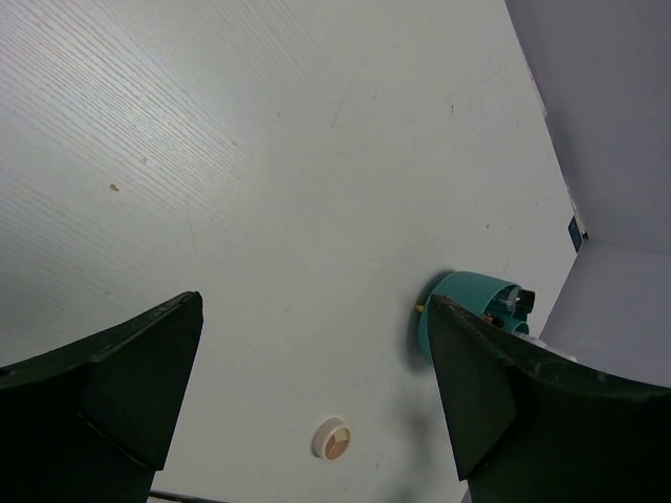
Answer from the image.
pixel [242, 345] ↔ pixel [399, 308] distance (millimeters): 230
pixel [158, 352] ↔ pixel [22, 307] distance (millimeters): 229
pixel [282, 330] ↔ pixel [586, 308] distance (millimeters): 781
pixel [242, 345] depth (from camera) (millimeters): 398
pixel [186, 108] camera depth (millimeters): 316
pixel [282, 330] camera range (millimeters): 425
